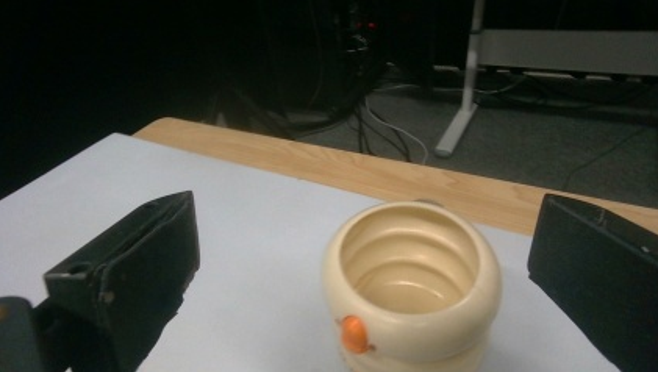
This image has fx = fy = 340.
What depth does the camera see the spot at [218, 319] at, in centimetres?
28.9 centimetres
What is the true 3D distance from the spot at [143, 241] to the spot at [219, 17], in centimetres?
156.4 centimetres
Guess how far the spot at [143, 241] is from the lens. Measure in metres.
0.065 metres
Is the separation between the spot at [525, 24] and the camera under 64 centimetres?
Nope
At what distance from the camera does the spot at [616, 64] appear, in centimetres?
126.6 centimetres
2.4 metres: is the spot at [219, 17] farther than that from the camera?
Nope
